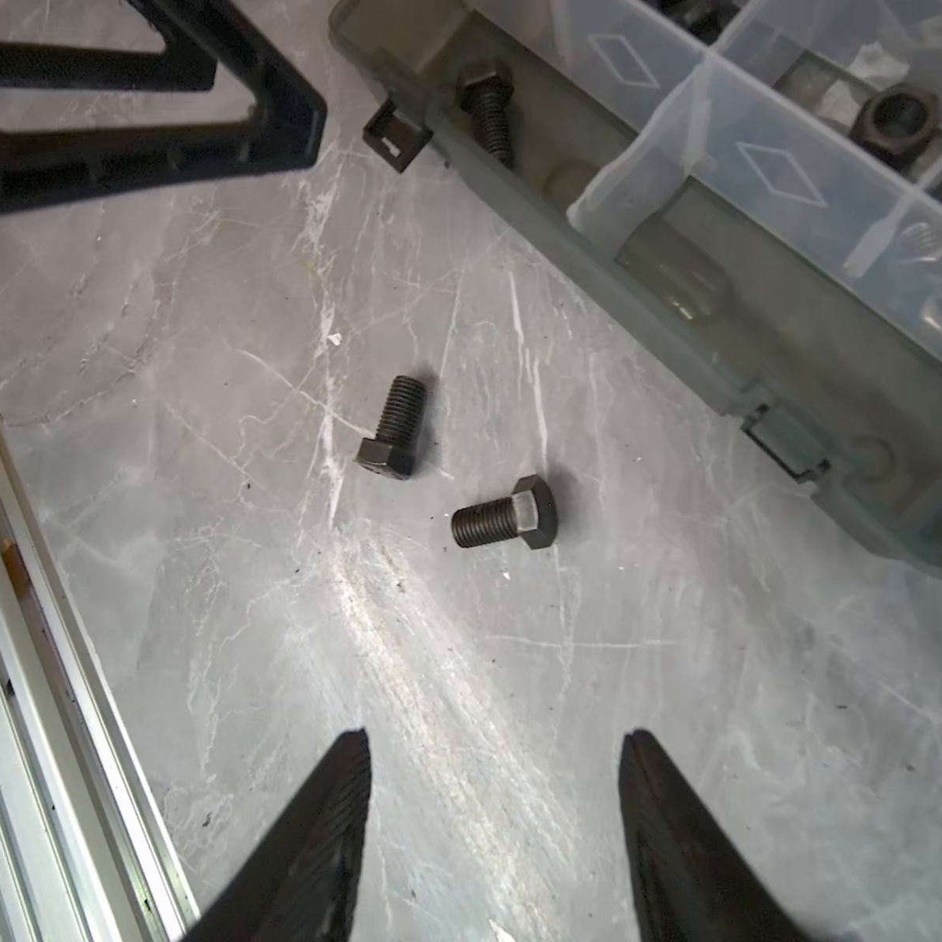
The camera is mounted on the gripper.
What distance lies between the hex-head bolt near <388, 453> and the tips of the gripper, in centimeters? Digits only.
13.9
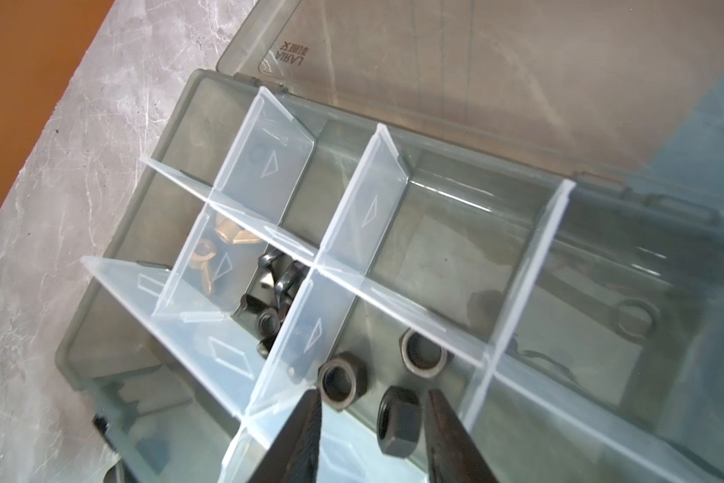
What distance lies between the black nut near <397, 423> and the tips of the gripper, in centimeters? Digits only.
5.1
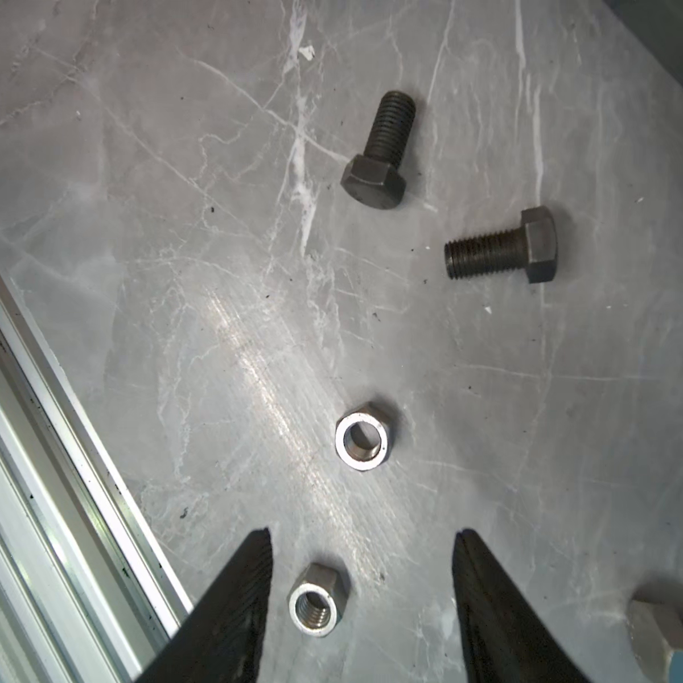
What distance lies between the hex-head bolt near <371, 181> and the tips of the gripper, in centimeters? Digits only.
11.8
